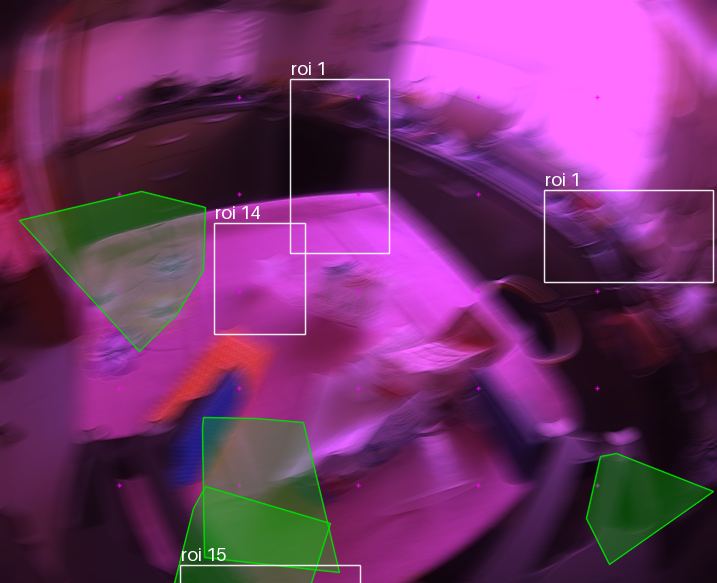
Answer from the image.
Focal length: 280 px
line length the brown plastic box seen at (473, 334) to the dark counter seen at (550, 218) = 63cm
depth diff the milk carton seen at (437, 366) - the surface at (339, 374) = -6cm
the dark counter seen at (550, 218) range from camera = 64cm
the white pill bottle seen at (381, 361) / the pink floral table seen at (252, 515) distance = 18cm
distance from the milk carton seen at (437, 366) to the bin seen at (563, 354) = 40cm
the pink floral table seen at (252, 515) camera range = 16cm
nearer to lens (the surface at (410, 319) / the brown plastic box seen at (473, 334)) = The brown plastic box seen at (473, 334)
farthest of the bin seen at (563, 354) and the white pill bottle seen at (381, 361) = The bin
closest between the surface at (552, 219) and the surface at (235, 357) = The surface at (235, 357)
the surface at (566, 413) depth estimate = 27cm
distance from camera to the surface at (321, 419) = 23cm
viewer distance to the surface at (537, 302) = 56cm
